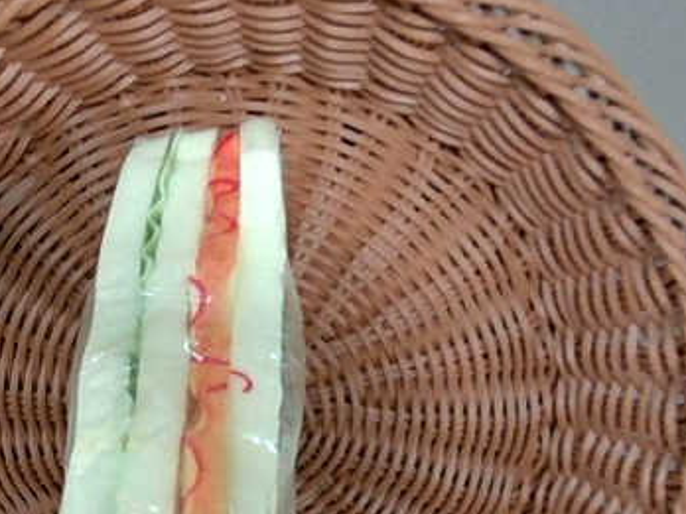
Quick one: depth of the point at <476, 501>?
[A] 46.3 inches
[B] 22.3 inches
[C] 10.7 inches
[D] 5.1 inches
[C]
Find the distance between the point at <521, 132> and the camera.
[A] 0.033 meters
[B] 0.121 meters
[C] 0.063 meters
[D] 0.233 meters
[D]
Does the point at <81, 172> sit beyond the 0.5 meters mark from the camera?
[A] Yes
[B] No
[B]
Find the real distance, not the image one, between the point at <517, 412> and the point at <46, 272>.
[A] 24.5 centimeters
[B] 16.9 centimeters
[B]
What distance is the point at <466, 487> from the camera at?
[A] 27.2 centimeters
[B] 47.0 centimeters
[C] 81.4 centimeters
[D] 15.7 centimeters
[A]
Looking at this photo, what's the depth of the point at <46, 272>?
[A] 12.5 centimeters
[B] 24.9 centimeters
[B]
